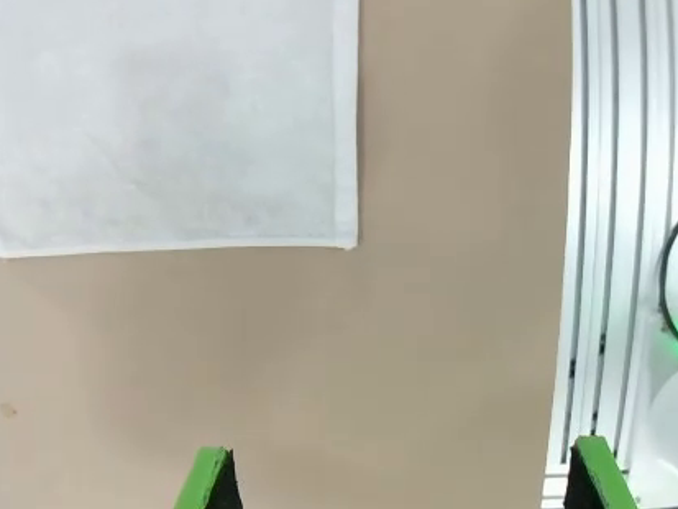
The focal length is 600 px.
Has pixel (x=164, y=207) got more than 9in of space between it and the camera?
Yes

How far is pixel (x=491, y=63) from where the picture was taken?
15.3in

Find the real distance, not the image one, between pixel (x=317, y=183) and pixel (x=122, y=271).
6.8in

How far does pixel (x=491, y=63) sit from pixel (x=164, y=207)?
10.2in

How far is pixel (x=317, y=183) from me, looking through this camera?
16.6in

